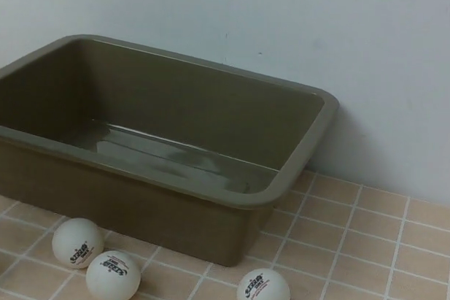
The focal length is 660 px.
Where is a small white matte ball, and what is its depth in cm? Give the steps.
Location: (264, 293)
Edges: (237, 295), (289, 295)
Apparent size = 289 − 237 = 52 px
Physical size ≈ 3.9 cm
Depth = focal length × physical size / apparent size = 660 × 3.9 / 52 = 49.5 cm
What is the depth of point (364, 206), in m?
0.649
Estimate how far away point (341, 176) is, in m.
0.696
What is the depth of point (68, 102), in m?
0.705
